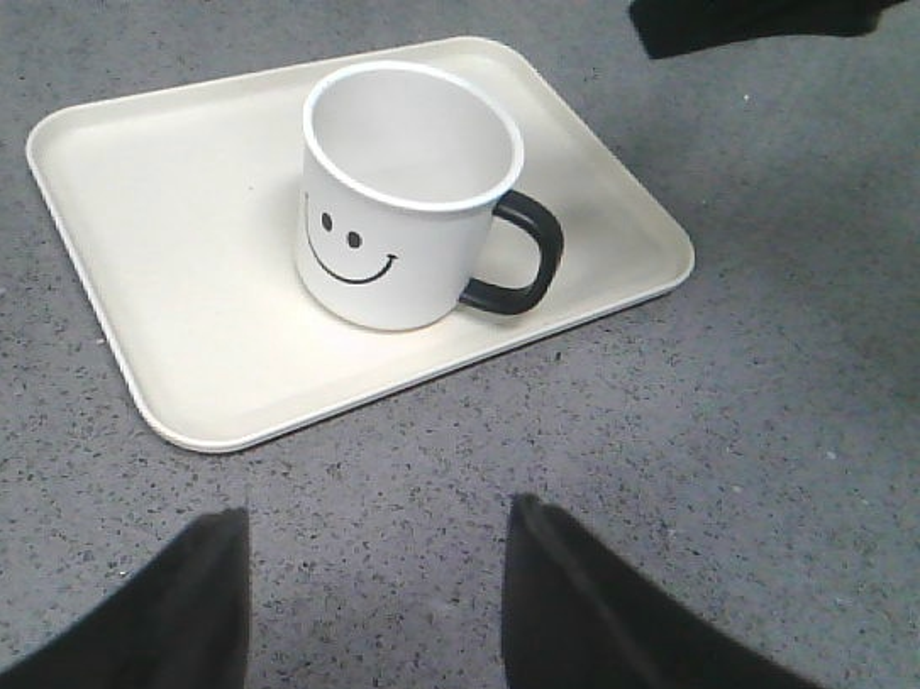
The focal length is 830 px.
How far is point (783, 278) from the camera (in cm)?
46.7
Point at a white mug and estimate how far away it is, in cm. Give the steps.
Location: (414, 159)
Opposite edges: (424, 324), (439, 69)
Span in pixels = √((439 − 424)² + (324 − 69)²) = 255 px
Actual span ≈ 11.4 cm
Distance = focal length × actual span ÷ span in pixels = 830 × 11.4 ÷ 255 = 37.1 cm
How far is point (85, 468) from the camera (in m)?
0.33
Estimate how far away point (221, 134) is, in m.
0.46
